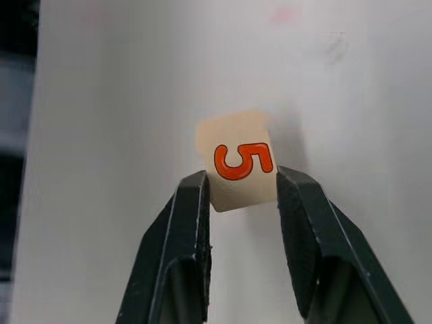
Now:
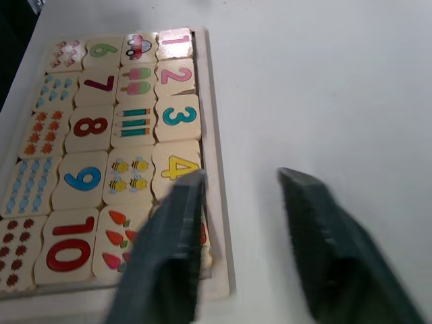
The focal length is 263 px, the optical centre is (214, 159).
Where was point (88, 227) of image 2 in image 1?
out of view
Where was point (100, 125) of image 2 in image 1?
out of view
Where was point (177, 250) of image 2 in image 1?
on the gripper
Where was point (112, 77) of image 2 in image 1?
out of view
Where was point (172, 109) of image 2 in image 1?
out of view
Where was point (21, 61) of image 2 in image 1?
out of view
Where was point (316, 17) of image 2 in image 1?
out of view
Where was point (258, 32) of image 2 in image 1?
out of view
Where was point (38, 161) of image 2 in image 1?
out of view
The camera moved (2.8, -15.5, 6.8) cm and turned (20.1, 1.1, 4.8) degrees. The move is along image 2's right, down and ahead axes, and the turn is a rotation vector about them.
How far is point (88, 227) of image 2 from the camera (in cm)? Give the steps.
Same point in image 1: out of view, so can't triangulate
Depth ≈ 13.4 cm
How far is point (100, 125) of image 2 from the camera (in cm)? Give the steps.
Same point in image 1: out of view, so can't triangulate
Depth ≈ 16.6 cm
